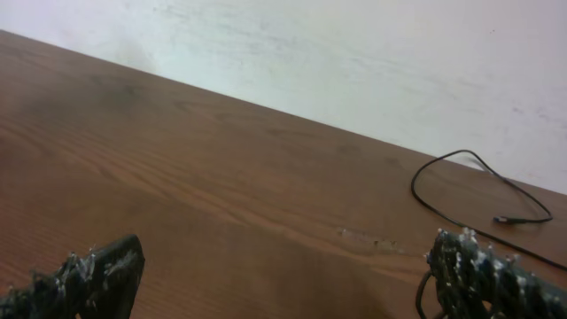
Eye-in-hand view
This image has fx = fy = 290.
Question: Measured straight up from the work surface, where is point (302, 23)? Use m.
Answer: about 0.181 m

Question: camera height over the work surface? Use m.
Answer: about 0.245 m

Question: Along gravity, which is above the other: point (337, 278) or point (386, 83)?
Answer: point (386, 83)

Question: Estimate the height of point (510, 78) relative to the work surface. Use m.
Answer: about 0.176 m

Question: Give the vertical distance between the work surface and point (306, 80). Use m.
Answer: about 0.078 m

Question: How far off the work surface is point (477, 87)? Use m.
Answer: about 0.149 m

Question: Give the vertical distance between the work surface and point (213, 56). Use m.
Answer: about 0.077 m

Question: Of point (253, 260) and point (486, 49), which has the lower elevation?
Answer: point (253, 260)

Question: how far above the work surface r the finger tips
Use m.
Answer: about 0.166 m

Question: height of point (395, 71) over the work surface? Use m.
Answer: about 0.138 m

